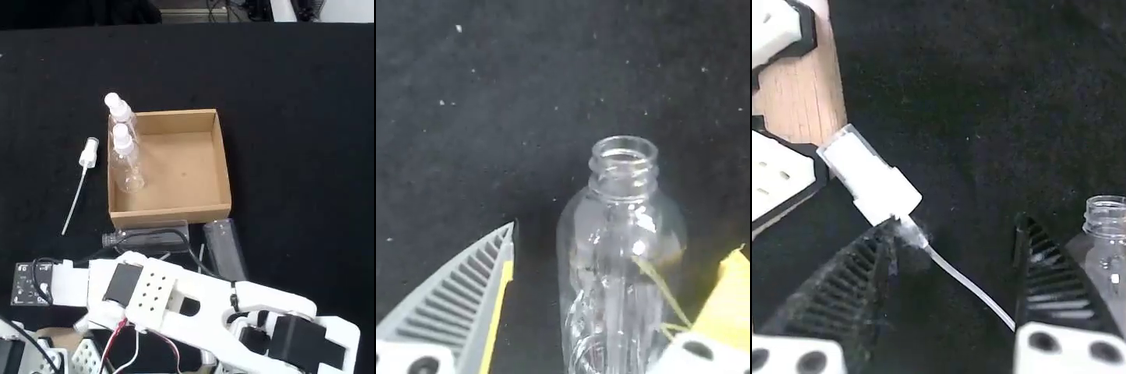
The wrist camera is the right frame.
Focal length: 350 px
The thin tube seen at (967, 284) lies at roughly 17.2 centimeters from the camera.
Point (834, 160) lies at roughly 14.4 centimeters from the camera.
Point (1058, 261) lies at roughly 10.6 centimeters from the camera.
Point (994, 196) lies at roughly 16.5 centimeters from the camera.
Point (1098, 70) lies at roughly 15.6 centimeters from the camera.
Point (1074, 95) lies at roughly 15.8 centimeters from the camera.
